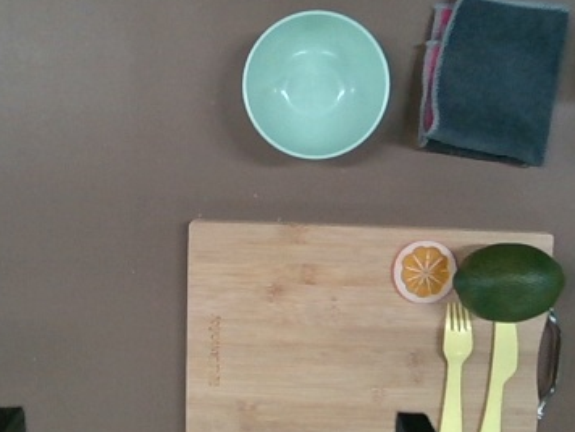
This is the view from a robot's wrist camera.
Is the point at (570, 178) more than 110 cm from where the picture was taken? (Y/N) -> N
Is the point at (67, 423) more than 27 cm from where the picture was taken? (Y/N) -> Y
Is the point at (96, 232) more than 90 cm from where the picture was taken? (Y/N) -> N
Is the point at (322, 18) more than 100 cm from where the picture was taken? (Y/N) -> N
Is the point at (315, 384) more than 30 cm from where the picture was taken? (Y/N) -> Y
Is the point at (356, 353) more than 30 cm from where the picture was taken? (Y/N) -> Y
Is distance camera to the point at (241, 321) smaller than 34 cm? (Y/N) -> N
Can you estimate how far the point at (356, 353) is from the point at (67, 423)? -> Somewhere around 29.0 cm.
